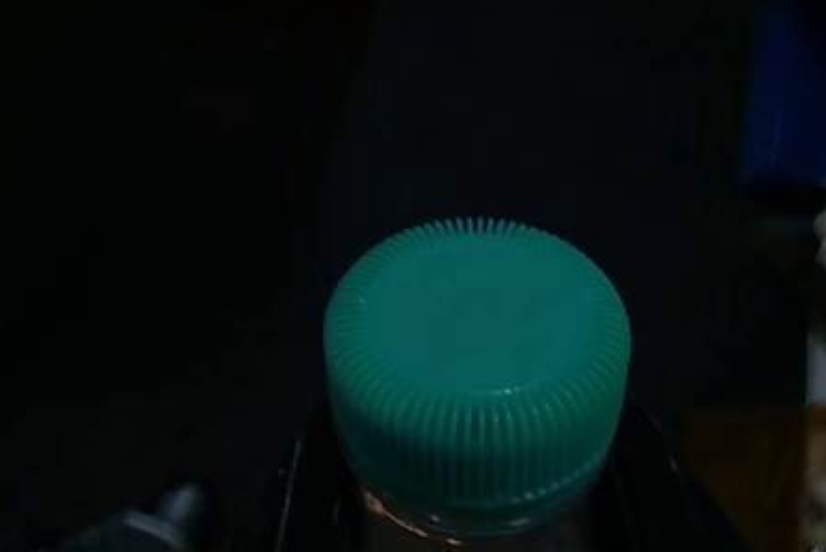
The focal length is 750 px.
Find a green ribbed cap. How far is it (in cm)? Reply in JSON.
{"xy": [477, 341], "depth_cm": 6.9}
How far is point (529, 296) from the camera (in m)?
0.07
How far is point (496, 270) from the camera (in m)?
0.08
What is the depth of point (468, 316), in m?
0.07
